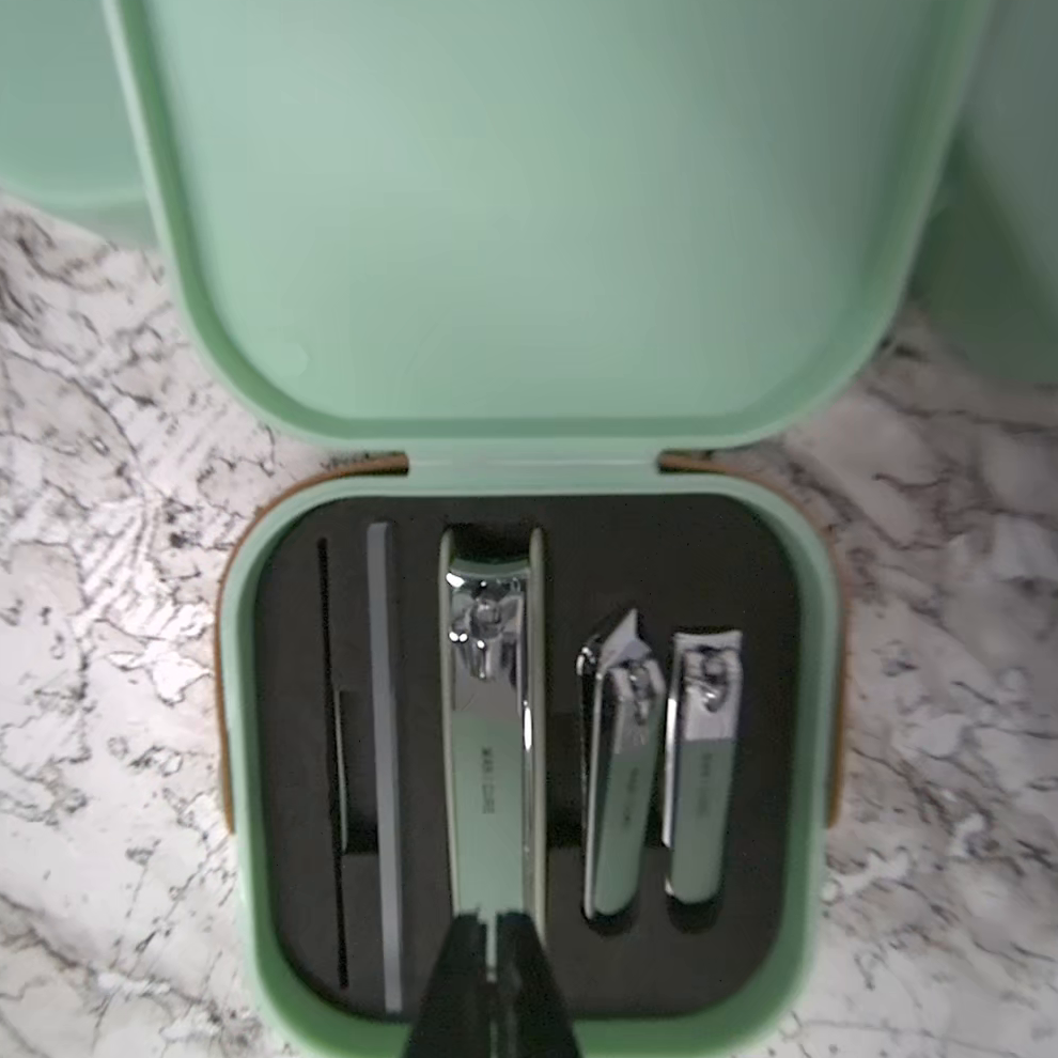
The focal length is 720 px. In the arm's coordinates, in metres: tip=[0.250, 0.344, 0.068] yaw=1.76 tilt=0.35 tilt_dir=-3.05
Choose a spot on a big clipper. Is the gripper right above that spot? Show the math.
Big clipper: at (488, 732)
Where the gripper would land: (493, 815)
Gap right in the picture ≈ -0.001 m
Gap up in the picture ≈ 0.015 m
Picture right, in the arm's axes = (cos(yaw), sin(yaw)) = (cos(1.76), sin(1.76)) = (-0.188, 0.982)
Picture up, in the arm's axes = (-sin(yaw), cos(yaw)) = (-0.982, -0.188)
Move = gap right × picture right + gap up × picture up = -0.001 × (-0.188, 0.982) + 0.015 × (-0.982, -0.188) = (-0.015, -0.004) m
Goal = tip + move = (0.250, 0.344) + (-0.015, -0.004) = (0.235, 0.340) m
Distance to move = √((-0.015)² + (-0.004)²) = 0.016 m
Lined up (within 0.02 m)? 0.016 < 0.02, so yes
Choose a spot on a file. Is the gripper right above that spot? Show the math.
File: at (384, 764)
Where the gripper would land: (493, 815)
Gap right in the picture ≈ -0.021 m
Gap up in the picture ≈ 0.009 m
Picture right, in the arm's axes = (cos(yaw), sin(yaw)) = (cos(1.76), sin(1.76)) = (-0.188, 0.982)
Picture up, in the arm's axes = (-sin(yaw), cos(yaw)) = (-0.982, -0.188)
Move = gap right × picture right + gap up × picture up = -0.021 × (-0.188, 0.982) + 0.009 × (-0.982, -0.188) = (-0.005, -0.022) m
Goal = tip + move = (0.250, 0.344) + (-0.005, -0.022) = (0.245, 0.322) m
Distance to move = √((-0.005)² + (-0.022)²) = 0.023 m
Lined up (within 0.02 m)? 0.023 ≥ 0.02, so no
